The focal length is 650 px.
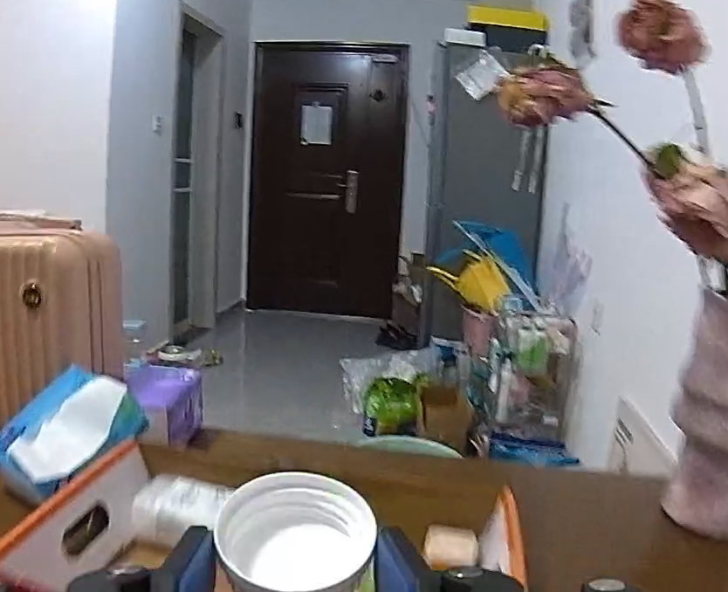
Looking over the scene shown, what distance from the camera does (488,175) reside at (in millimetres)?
3085

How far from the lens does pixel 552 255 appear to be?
8.886 feet

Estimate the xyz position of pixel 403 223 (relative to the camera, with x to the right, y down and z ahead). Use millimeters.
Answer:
(304, -555, 4925)

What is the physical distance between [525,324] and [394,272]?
2.904m

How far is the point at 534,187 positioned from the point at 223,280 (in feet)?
8.173

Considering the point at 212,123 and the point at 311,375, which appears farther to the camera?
the point at 212,123

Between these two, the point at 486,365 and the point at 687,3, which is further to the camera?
the point at 486,365

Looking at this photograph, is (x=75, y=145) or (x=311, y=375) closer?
(x=75, y=145)

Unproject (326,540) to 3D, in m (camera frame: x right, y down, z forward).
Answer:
(-0.008, 0.054, 0.137)

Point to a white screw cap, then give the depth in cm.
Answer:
(296, 550), 13.4 cm

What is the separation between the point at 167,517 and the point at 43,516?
0.351 feet

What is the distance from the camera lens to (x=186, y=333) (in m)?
4.105

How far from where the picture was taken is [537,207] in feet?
10.109

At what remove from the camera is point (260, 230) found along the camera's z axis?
198.24 inches

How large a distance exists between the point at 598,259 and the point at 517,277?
48.5 centimetres

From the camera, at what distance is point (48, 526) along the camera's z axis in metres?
0.395

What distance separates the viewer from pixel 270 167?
4.951m

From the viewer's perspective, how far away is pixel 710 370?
1.855 ft
